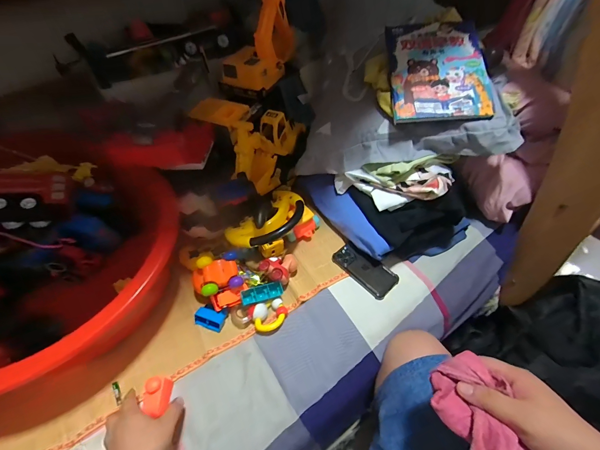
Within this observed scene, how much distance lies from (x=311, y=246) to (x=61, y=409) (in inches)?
22.31

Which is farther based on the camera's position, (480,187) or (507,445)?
(480,187)

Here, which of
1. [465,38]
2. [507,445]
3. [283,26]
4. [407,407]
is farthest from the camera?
[283,26]

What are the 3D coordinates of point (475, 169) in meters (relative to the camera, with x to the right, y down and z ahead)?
(0.415, -0.132, 0.696)

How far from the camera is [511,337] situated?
2.906 ft

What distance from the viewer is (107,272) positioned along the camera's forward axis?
0.695 metres

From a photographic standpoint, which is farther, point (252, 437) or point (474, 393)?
point (252, 437)

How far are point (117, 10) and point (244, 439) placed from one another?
145.2 cm

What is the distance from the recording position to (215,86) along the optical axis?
1.023m

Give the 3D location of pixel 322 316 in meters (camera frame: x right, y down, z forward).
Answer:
(0.047, 0.188, 0.604)

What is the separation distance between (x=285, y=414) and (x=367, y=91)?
2.248 ft

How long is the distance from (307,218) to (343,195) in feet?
0.360

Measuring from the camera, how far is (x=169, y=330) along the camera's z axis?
2.087 ft

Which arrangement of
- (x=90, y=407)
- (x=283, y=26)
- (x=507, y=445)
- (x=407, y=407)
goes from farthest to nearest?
(x=283, y=26) > (x=90, y=407) > (x=407, y=407) > (x=507, y=445)

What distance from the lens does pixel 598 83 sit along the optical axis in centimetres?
47.6

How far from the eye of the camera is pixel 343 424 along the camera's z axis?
68.8 centimetres

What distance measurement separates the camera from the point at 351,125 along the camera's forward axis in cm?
68.1

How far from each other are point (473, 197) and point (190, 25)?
122.7cm

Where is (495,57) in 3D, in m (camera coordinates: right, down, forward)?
(0.463, -0.395, 0.695)

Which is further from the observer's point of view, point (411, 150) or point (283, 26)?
point (283, 26)

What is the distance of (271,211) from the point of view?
25.87 inches

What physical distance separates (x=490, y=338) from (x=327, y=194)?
0.690 metres

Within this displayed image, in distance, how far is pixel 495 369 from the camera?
13.94 inches
